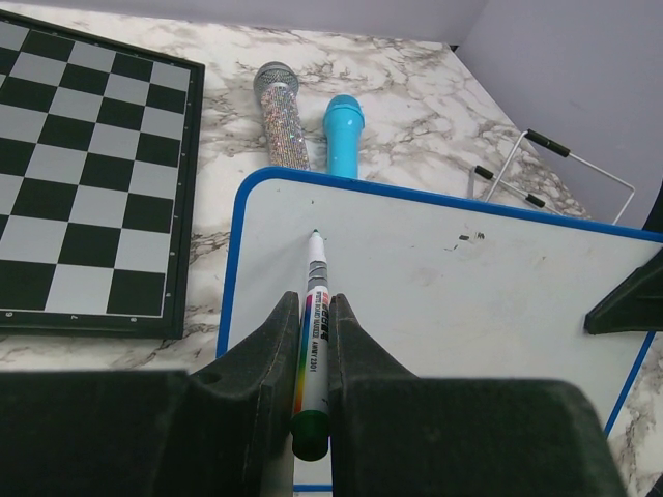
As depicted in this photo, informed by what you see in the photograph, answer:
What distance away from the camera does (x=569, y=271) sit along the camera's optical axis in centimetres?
25.8

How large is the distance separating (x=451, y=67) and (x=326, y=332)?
740 mm

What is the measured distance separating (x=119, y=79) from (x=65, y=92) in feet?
0.170

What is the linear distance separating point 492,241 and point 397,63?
1.700 ft

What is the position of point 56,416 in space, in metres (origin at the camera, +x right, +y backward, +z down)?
(-0.023, -0.033, 0.014)

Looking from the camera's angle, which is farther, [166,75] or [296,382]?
[166,75]

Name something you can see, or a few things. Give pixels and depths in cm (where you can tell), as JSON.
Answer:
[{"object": "wire stand", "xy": [548, 143]}, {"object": "white marker", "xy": [314, 300], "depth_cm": 14.4}]

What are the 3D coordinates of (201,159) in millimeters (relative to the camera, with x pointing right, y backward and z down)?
(-132, -401, -93)

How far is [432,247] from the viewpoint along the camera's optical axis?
23.7cm

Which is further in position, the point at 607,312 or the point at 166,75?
the point at 166,75

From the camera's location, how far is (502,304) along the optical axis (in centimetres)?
25.6

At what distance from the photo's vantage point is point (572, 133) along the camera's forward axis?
680 millimetres

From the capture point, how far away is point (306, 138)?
18.81 inches

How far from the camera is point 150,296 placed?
291 mm

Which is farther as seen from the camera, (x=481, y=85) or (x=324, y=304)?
(x=481, y=85)

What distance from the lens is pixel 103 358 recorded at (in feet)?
0.908

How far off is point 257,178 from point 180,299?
0.451 feet

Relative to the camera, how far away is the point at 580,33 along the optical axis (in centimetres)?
63.8
